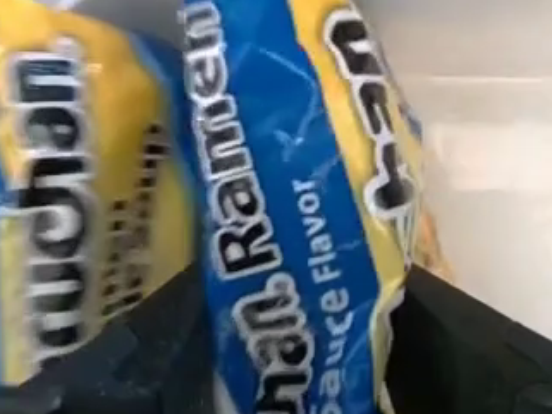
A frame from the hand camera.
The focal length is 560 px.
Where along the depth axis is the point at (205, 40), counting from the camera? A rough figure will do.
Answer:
approx. 3 inches
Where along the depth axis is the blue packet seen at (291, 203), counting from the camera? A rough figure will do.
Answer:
approx. 3 inches
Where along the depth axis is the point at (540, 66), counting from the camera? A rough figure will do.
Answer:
approx. 6 inches
